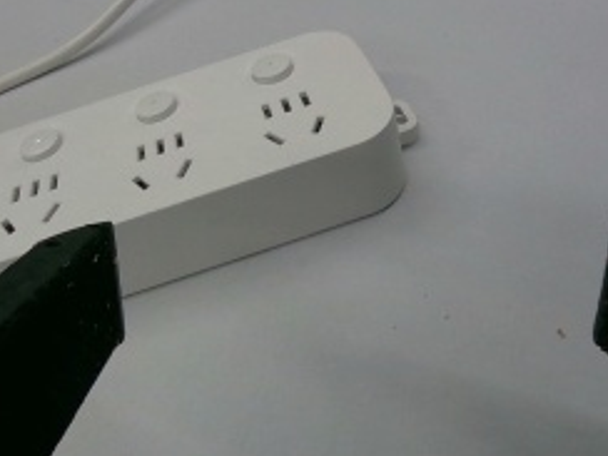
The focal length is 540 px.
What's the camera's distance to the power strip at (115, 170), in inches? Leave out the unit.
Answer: 7
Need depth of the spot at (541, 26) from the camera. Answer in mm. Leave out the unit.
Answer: 220
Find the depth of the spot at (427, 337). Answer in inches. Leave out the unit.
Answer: 6
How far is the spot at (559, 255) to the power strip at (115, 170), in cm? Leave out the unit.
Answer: 13
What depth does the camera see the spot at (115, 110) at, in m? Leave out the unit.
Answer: 0.19
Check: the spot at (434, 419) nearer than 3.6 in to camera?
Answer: no
